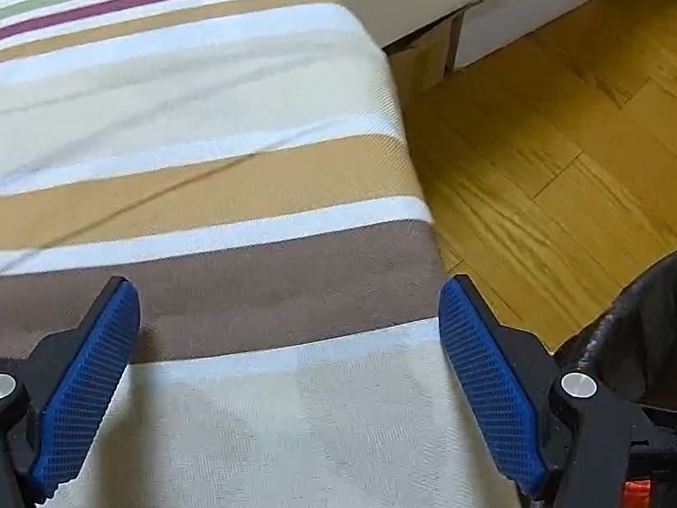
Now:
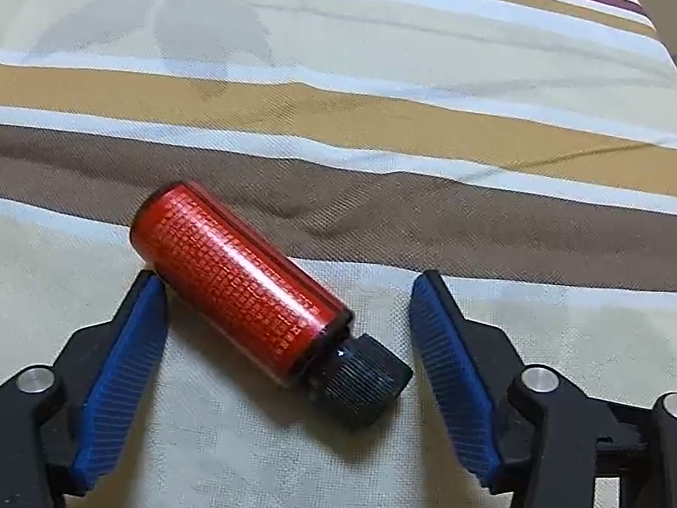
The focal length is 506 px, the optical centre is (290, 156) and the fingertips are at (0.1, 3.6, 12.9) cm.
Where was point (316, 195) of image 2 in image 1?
out of view
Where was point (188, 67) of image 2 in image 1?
out of view
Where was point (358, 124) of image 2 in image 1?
out of view
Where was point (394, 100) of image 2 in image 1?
out of view
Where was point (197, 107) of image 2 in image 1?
out of view
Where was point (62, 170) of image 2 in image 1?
out of view
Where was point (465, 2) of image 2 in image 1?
[66, 62]
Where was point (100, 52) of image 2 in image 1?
out of view
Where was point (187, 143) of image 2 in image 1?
out of view
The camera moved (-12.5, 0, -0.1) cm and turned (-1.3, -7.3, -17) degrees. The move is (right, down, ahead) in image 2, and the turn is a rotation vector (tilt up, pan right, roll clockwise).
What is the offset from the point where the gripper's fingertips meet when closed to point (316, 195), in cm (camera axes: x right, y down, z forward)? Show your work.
Match in image 1: out of view, so can't triangulate
Depth ≈ 14.0 cm
Right of the camera = (x - centre x) * depth / focal length = (316 - 290) * 14.0 / 506 = 0.7 cm
Down from the camera = (y - centre y) * depth / focal length = (195 - 156) * 14.0 / 506 = 1.1 cm
Offset = (right, down, depth) - fingertips = (0.7, 1.1, 14.0) - (0.1, 3.6, 12.9) = (0.6, -2.5, 1.1) cm
Between the fingers? no
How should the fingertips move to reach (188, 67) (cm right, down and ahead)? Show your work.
Match in image 1: out of view, so can't triangulate
Depth ≈ 17.2 cm
Right of the camera ≈ -3.6 cm
Down from the camera ≈ -3.1 cm
Offset = (right, down, depth) - fingertips = (-3.6, -3.1, 17.2) - (0.1, 3.6, 12.9) = (-3.7, -6.7, 4.3) cm
Between the fingers? no
